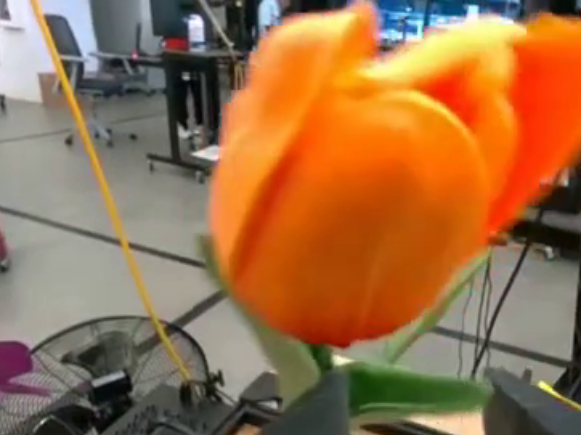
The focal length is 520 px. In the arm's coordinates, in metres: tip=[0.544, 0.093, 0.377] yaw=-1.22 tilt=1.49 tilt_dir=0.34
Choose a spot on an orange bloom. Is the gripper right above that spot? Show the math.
Orange bloom: at (392, 177)
Spot straight below the gripper: (411, 384)
Gap right in the image ≈ -0.009 m
Gap up in the image ≈ -0.005 m, ignoring height (the point only appears above the landing spot because of the viewpoint)
Image right, in the arm's axes = (cos(yaw), sin(yaw)) = (cos(-1.22), sin(-1.22)) = (0.344, -0.939)
Image up, in the arm's axes = (-sin(yaw), cos(yaw)) = (0.939, 0.344)
Move = gap right · image right + gap up · image up = -0.009 · (0.344, -0.939) + (-0.005) · (0.939, 0.344) = (-0.008, 0.007) m
Target = tip + move = (0.544, 0.093) + (-0.008, 0.007) = (0.536, 0.100) m
Distance to move = √((-0.008)² + 0.007²) = 0.011 m
Lined up (within 0.02 m)? 0.011 < 0.02, so yes
